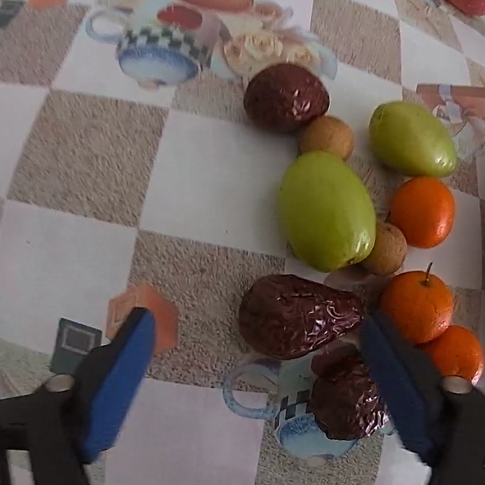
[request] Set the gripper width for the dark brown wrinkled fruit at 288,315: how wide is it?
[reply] Approx. 3.2 cm
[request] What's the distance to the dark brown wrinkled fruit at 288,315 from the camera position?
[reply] Approx. 12.3 cm
